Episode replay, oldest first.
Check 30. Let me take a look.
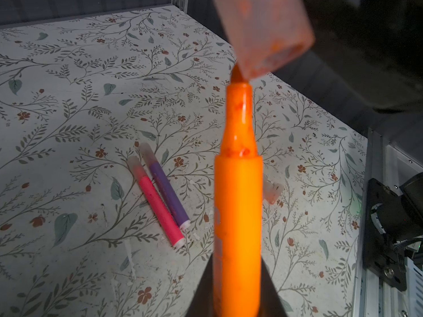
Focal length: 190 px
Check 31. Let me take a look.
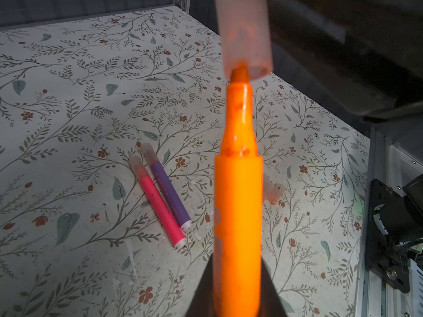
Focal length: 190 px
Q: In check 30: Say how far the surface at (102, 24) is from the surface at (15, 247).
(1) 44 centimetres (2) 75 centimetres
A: 1
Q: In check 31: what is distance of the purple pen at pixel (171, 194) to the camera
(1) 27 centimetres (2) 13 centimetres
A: 1
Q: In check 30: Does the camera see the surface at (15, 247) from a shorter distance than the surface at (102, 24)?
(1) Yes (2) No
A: 1
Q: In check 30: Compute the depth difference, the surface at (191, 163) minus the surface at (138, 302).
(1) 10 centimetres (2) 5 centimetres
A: 1
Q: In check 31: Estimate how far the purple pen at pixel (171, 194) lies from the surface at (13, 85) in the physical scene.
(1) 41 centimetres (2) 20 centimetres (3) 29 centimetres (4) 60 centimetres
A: 3
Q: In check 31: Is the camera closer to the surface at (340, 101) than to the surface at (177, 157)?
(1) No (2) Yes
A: 2
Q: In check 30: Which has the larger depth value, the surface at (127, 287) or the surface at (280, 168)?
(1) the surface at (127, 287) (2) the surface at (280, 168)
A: 2
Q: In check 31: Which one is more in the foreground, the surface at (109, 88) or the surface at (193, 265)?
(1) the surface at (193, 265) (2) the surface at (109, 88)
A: 1
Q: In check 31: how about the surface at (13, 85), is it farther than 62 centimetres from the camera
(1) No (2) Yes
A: 1
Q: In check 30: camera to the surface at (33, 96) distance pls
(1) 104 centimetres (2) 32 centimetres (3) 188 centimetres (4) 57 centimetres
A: 2
